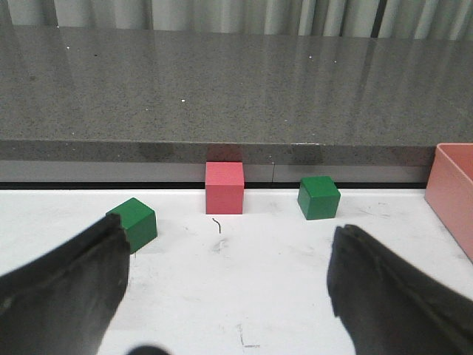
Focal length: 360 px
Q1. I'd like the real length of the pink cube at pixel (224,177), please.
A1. 83 mm

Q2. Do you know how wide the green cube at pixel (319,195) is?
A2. 67 mm

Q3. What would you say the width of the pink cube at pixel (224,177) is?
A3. 57 mm

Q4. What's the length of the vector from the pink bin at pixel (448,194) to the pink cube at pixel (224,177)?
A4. 343 mm

